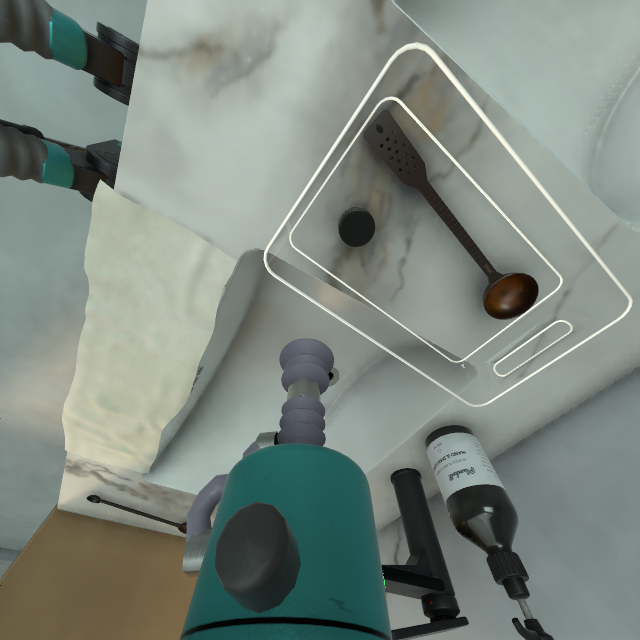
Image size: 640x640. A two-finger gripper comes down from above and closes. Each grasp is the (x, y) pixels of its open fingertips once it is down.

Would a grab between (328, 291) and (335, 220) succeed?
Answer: No

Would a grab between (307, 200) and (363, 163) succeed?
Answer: No

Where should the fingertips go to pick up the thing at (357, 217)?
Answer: [[328, 239], [382, 207]]

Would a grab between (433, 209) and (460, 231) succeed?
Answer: No

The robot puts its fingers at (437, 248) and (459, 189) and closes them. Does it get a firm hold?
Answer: Yes

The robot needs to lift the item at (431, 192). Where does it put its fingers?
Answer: [[435, 239], [466, 210]]

